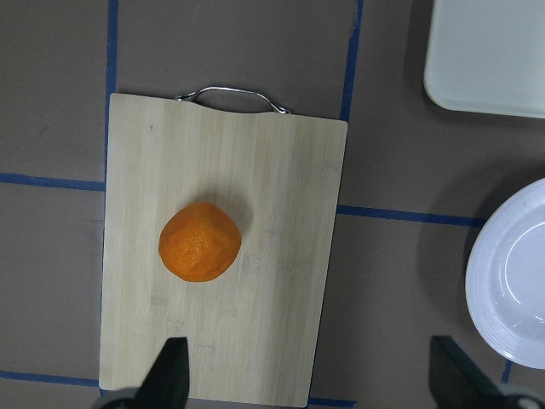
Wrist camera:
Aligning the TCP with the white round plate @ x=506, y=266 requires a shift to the right.
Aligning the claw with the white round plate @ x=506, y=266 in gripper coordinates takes 24.4 cm to the right and 4.1 cm down.
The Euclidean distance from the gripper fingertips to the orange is 21.6 cm.
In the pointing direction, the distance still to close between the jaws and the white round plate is 27.9 cm.
